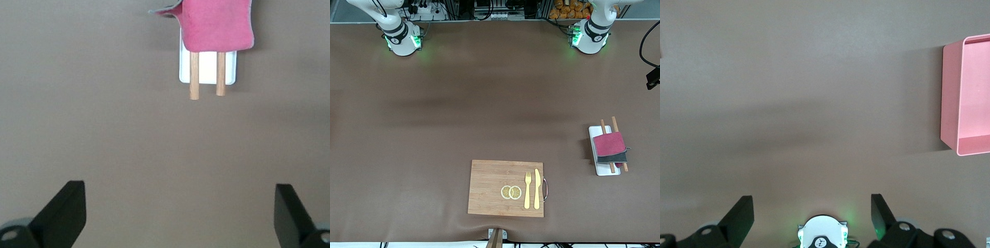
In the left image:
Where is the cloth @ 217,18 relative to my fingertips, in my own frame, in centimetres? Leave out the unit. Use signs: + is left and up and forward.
[-3.3, +12.4, +32.5]
